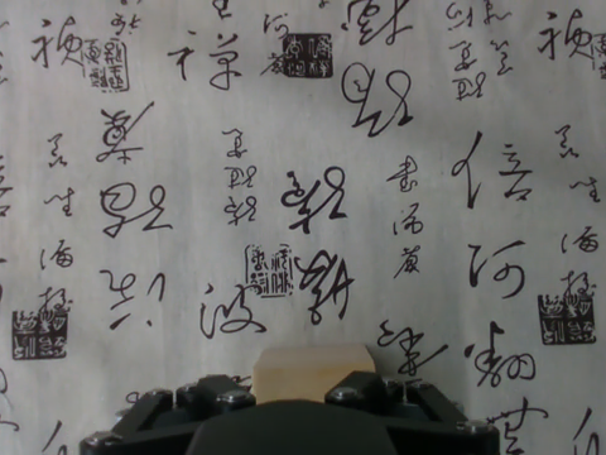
Guess how far the surface at (359, 42) is from the lens.
A) 495 millimetres
B) 245 millimetres
C) 348 millimetres
Answer: C
What's the distance to the surface at (383, 148) from the camera position?
A) 341 millimetres
B) 78 millimetres
C) 128 millimetres
D) 209 millimetres
Answer: A
So how far away from us is the surface at (338, 37) in this picture?
A) 742 millimetres
B) 349 millimetres
C) 1578 millimetres
Answer: B
Please determine how far apart the surface at (383, 148) and the surface at (166, 353) are.
A) 417 millimetres
B) 640 millimetres
C) 177 millimetres
D) 272 millimetres
Answer: C
Range to the surface at (166, 353)?
A) 338 millimetres
B) 182 millimetres
Answer: A
From this vantage point, how far off is the surface at (294, 221)?
A) 91 millimetres
B) 176 millimetres
C) 47 millimetres
D) 341 millimetres
Answer: D
What's the length of the vector from the surface at (359, 42) to the surface at (338, 37)?
Answer: 13 millimetres
